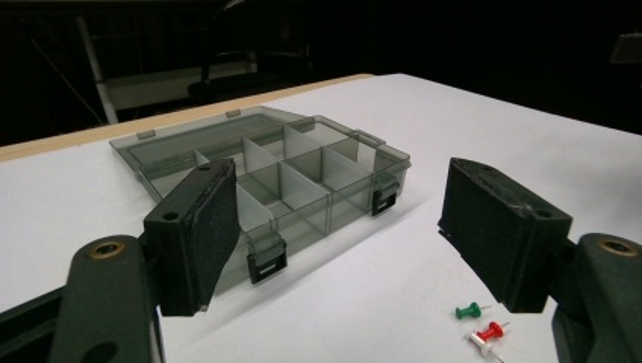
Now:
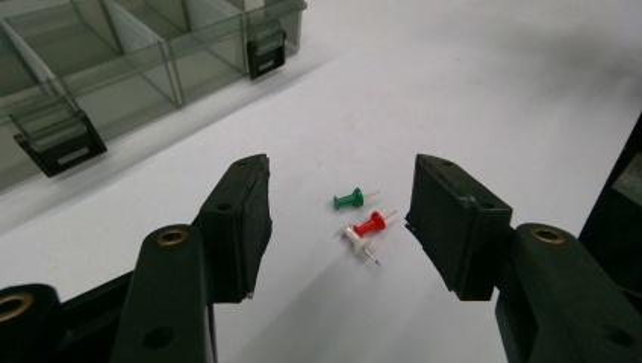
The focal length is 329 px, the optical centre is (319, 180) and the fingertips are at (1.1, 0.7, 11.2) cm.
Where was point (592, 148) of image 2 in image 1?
out of view
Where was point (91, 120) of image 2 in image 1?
[286, 246]
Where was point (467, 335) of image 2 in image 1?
out of view
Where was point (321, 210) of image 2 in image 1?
[446, 319]
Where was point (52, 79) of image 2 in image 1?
[272, 220]
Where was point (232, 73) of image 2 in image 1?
[357, 211]
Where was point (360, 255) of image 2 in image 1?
[487, 356]
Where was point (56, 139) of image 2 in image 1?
[268, 258]
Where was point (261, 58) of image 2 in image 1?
[382, 201]
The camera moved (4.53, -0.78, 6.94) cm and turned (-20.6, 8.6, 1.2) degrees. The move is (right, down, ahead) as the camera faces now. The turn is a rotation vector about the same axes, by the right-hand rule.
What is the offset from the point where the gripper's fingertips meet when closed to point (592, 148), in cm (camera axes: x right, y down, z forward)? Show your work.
Same point in image 1: out of view, so can't triangulate
Estimated depth ≈ 20.6 cm
Right of the camera ≈ 17.3 cm
Down from the camera ≈ -2.0 cm
From the fingertips = (right, down, depth) - fingertips = (17.3, -2.0, 20.6) - (1.1, 0.7, 11.2) = (16.2, -2.7, 9.4) cm
Between the fingers? no
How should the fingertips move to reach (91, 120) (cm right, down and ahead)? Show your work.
Same point in image 1: (286, 246)
Lens distortion: small
Corrected for the turn = (286, 246) rotated by (20.6, -8.6, -1.2) degrees = (235, 128)
Disparity in x = 235 - 91 = 144 px
Pixels from centre = 235 - 319 = -84 px
Depth = (focal length * move right - pixels from centre * move ahead) / disparity = (329 * 4.53 - (-84) * 6.94) / 144 = (1490.37 - (-582.96)) / 144 = 2073.33 / 144 = 14.4 cm
Right of the camera = (x - centre x) * depth / focal length = (91 - 319) * 14.4 / 329 = -10.0 cm
Down from the camera = (y - centre y) * depth / focal length = (120 - 180) * 14.4 / 329 = -2.6 cm
From the fingertips = (right, down, depth) - fingertips = (-10.0, -2.6, 14.4) - (1.1, 0.7, 11.2) = (-11.1, -3.3, 3.2) cm
Between the fingers? no
